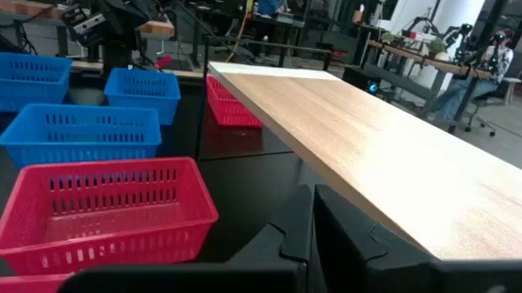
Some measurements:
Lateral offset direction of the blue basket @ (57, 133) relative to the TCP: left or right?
Left.

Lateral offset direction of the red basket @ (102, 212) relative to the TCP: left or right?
Left.

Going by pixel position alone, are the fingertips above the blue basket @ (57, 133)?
No.

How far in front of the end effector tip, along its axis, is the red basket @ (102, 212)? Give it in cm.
~18.5cm.

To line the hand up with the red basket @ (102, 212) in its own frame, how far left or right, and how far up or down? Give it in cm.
21.2cm to the left, then 12.2cm down.

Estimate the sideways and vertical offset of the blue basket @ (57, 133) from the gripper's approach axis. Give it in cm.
32.3cm to the left, then 6.7cm down.

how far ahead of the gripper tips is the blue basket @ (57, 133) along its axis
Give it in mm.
~291mm.

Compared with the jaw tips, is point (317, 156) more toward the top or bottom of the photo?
Top.

